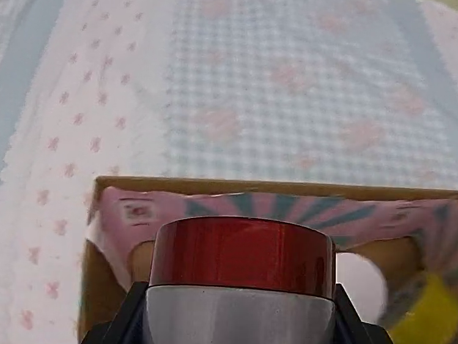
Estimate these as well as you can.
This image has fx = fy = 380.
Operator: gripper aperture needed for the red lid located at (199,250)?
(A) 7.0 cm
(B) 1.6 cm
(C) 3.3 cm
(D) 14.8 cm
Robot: (B) 1.6 cm
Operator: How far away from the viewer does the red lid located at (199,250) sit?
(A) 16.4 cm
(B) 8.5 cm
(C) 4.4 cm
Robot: (B) 8.5 cm
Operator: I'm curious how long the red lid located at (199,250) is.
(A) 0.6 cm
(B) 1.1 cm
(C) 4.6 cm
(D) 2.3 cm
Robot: (C) 4.6 cm
